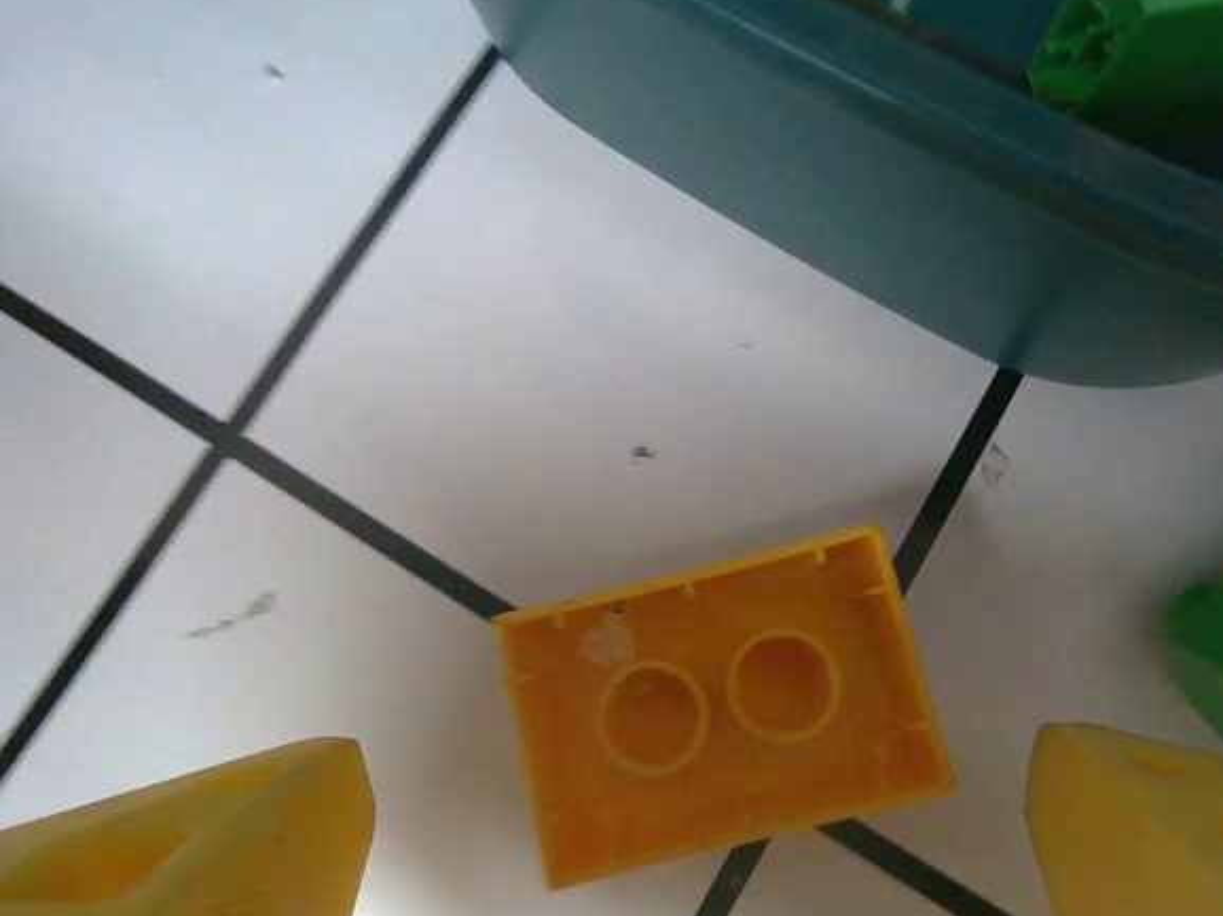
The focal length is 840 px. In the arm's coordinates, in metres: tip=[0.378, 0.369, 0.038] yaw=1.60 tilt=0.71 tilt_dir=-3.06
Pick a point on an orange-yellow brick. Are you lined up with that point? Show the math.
Orange-yellow brick: at (720, 703)
Where the gripper would land if lowered straight down: (696, 771)
Offset right in the picture ~ 0.002 m
Offset up in the picture ~ 0.007 m
Picture right, in the arm's axes = (cos(yaw), sin(yaw)) = (cos(1.60), sin(1.60)) = (-0.029, 1.000)
Picture up, in the arm's axes = (-sin(yaw), cos(yaw)) = (-1.000, -0.029)
Move = offset right * picture right + offset up * picture up = 0.002 * (-0.029, 1.000) + 0.007 * (-1.000, -0.029) = (-0.007, 0.002) m
New position = tip + move = (0.378, 0.369) + (-0.007, 0.002) = (0.371, 0.371) m
Length of the move = sqrt((-0.007)**2 + 0.002**2) = 0.007 m
Lined up (within 0.02 m)? 0.007 < 0.02, so yes
